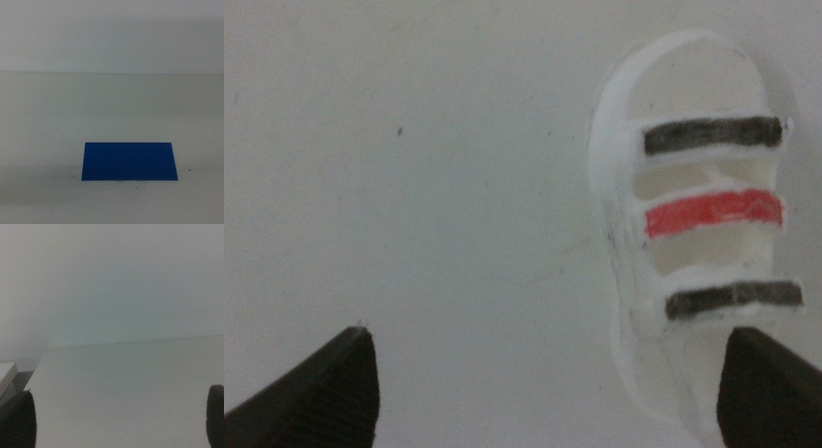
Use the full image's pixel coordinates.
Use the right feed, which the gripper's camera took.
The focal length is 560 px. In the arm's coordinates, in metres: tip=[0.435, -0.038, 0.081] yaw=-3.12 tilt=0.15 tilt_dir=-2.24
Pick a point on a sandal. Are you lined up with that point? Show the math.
Sandal: at (694, 287)
Going straight down, the gripper lands at: (516, 257)
Gap right in the picture ≈ 0.051 m
Gap up in the picture ≈ 0.000 m
Picture right, in the arm's axes = (cos(yaw), sin(yaw)) = (cos(-3.12), sin(-3.12)) = (-1.000, -0.022)
Picture up, in the arm's axes = (-sin(yaw), cos(yaw)) = (0.022, -1.000)
Move = gap right * picture right + gap up * picture up = 0.051 * (-1.000, -0.022) + 0.000 * (0.022, -1.000) = (-0.051, -0.001) m
New position = tip + move = (0.435, -0.038) + (-0.051, -0.001) = (0.384, -0.039) m
Length of the move = sqrt((-0.051)^2 + (-0.001)^2) = 0.051 m
Lined up (within 0.02 m)? 0.051 >= 0.02, so no
